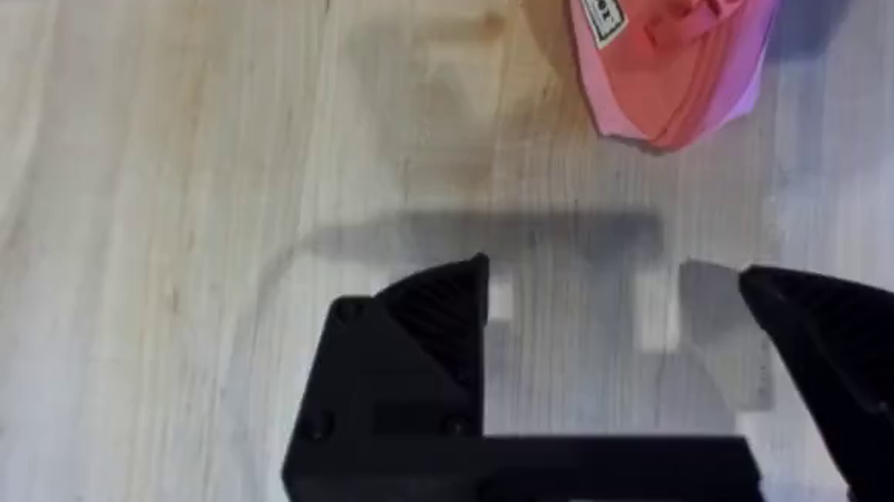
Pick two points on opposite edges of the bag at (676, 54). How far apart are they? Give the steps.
True span ≈ 8.1 cm
Edge pixels: (576, 54), (763, 54)
Span in the image = 763 - 576 = 187 px
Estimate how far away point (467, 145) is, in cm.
28.0
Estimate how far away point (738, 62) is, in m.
0.219
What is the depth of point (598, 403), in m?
0.268
